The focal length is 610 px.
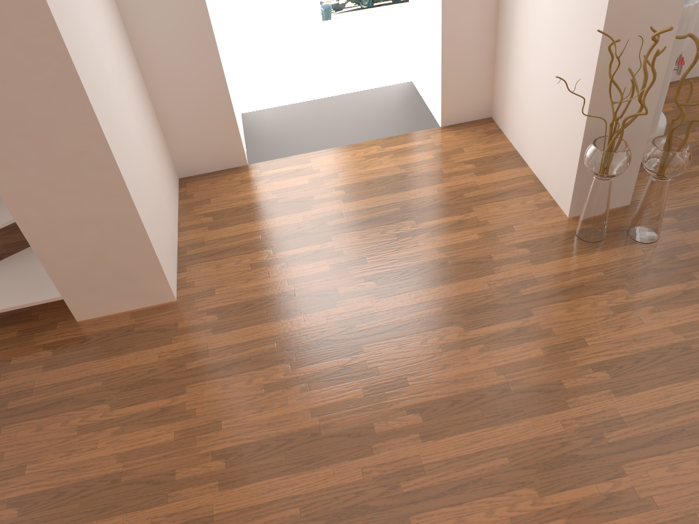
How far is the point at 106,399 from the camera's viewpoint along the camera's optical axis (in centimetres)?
267

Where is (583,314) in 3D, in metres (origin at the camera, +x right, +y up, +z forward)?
(1.06, -0.24, 2.74)

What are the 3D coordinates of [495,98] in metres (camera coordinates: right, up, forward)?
(0.94, 1.06, 3.92)

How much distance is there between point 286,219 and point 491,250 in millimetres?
1166

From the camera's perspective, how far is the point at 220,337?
9.40 ft

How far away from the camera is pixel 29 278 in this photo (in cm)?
304

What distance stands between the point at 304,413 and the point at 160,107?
208 cm

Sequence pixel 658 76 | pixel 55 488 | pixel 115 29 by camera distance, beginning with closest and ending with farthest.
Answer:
pixel 55 488
pixel 658 76
pixel 115 29

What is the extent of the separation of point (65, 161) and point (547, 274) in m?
2.22

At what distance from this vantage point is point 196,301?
306 cm

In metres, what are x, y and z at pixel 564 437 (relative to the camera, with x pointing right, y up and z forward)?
(0.82, -0.67, 2.32)

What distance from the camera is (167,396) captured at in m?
2.65

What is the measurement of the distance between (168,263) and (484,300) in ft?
5.20

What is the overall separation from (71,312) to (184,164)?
1253mm

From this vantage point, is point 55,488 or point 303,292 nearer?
point 55,488

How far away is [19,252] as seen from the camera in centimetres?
320

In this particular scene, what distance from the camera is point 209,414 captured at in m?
2.56

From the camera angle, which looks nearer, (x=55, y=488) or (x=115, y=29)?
(x=55, y=488)

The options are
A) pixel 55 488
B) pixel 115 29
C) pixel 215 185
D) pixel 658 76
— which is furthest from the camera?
pixel 215 185

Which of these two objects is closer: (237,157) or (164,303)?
(164,303)

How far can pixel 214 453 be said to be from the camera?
2419mm

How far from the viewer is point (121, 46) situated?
3046mm

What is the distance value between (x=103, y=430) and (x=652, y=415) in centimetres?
222
